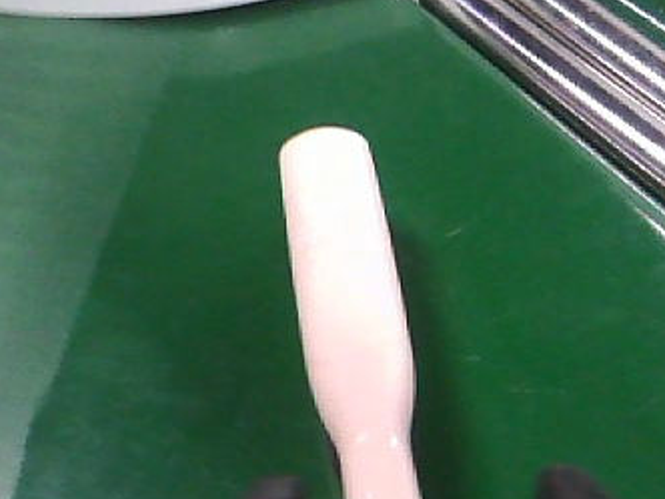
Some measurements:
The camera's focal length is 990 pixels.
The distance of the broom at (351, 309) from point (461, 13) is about 26.5 centimeters.
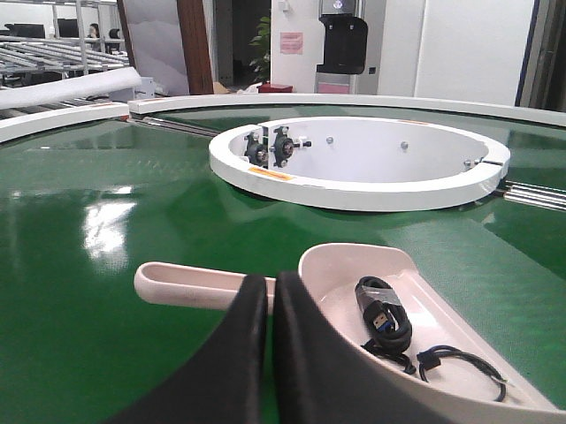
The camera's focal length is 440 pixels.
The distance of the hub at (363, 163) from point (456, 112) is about 58.7 centimeters.
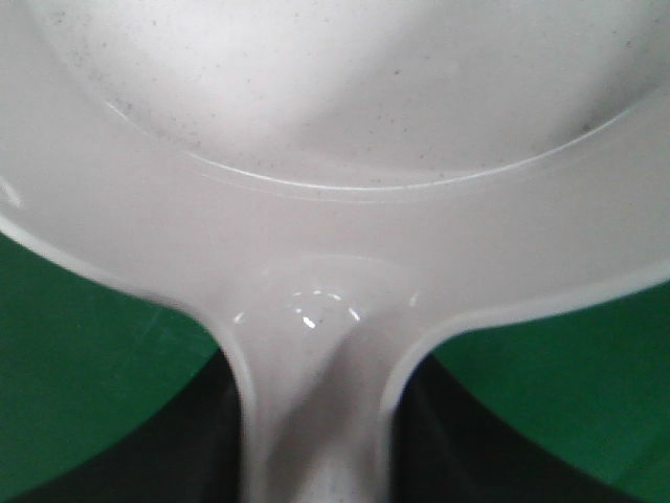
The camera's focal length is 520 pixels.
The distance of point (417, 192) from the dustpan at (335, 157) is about 2.5 centimeters.
